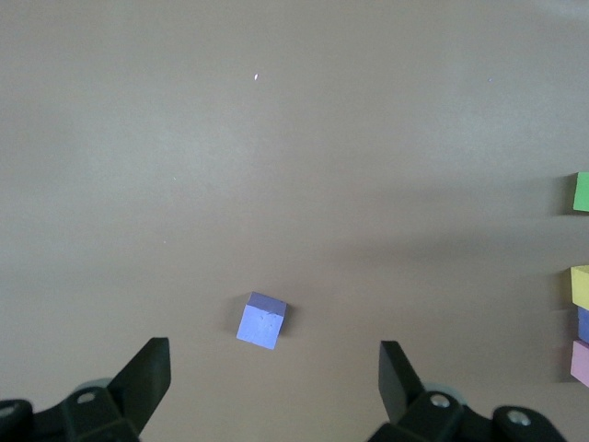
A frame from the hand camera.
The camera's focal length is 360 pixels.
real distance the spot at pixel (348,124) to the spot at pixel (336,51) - 4 inches
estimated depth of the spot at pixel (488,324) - 24 inches
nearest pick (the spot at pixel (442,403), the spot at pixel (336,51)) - the spot at pixel (442,403)
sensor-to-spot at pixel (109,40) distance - 22 inches
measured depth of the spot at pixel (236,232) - 23 inches
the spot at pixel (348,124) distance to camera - 22 inches
